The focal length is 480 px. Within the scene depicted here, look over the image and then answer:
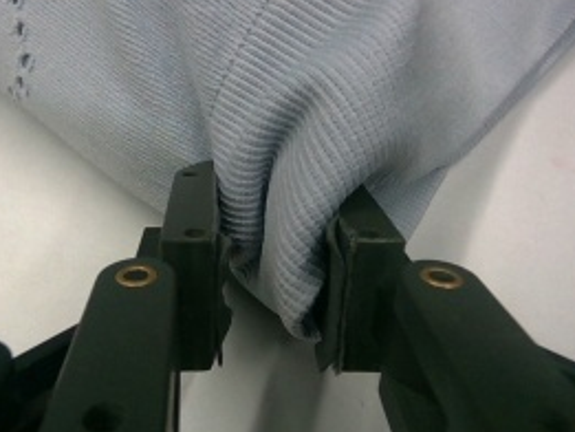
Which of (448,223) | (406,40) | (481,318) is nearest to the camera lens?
(481,318)

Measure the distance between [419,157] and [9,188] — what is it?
0.104 metres

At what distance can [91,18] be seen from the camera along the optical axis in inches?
4.04

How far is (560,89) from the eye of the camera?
0.140 m

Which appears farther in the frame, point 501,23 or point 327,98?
point 501,23

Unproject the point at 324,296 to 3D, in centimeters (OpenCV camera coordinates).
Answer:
(0.7, 1.5, 8.9)

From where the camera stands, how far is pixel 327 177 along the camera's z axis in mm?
87

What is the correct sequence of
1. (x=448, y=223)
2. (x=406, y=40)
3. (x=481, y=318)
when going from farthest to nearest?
1. (x=448, y=223)
2. (x=406, y=40)
3. (x=481, y=318)

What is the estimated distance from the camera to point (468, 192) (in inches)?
4.91

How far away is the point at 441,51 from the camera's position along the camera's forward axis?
106 millimetres

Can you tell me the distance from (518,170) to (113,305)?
0.108 meters

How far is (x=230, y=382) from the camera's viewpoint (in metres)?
0.101

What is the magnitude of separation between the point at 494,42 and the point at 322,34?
5.8cm

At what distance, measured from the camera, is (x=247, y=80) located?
90mm

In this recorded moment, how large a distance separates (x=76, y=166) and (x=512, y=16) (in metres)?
0.121

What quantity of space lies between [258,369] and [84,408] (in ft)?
0.191

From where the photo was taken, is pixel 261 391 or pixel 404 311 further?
pixel 261 391

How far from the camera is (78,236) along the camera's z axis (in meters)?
0.116

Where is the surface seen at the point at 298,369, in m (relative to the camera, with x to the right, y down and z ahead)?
(0.002, 0.033, 0.103)

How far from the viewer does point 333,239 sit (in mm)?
85

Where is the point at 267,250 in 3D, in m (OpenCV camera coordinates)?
(-0.004, 0.007, 0.094)

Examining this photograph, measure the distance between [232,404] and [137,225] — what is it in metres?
0.047
